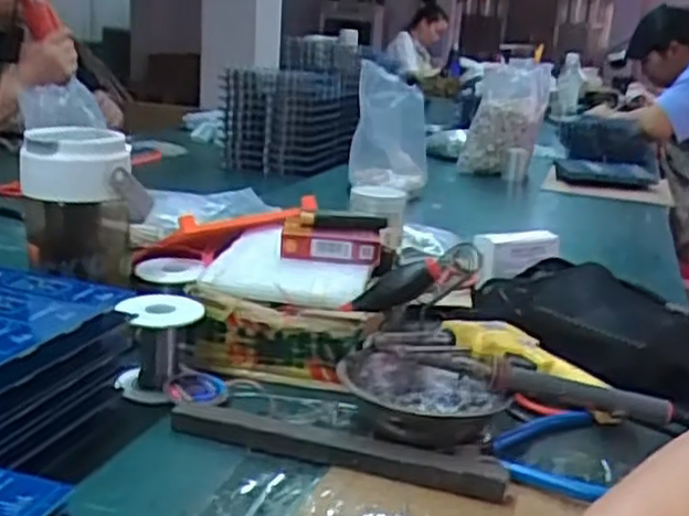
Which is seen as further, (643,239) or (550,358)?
(643,239)

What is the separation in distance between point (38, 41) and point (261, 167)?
0.439 meters

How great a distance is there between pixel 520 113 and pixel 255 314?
1046 mm

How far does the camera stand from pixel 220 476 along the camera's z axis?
20.43 inches

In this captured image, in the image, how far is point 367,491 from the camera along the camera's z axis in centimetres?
50.0

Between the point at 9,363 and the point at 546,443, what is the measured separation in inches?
14.20

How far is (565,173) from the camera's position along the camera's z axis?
157.2 centimetres

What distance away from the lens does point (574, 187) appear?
1512mm

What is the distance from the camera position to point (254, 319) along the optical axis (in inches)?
25.06

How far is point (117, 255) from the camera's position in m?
0.684

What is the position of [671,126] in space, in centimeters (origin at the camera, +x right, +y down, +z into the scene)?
(82.9, -33.4, 198.2)

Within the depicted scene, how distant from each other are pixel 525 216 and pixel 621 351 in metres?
0.716

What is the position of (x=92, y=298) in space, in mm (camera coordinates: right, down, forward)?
(-170, 27, 550)

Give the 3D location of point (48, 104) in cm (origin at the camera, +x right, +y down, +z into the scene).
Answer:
(-43.1, -22.4, 119.0)

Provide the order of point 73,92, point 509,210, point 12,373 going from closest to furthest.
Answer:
point 12,373, point 73,92, point 509,210

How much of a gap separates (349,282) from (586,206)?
88.4cm

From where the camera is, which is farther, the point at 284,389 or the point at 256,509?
the point at 284,389

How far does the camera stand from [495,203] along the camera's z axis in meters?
1.444

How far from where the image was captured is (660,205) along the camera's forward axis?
1459 mm

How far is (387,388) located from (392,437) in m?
0.074

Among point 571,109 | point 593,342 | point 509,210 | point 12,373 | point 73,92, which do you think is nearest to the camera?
point 12,373

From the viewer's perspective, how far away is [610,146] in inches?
73.09

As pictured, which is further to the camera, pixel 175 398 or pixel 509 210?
pixel 509 210
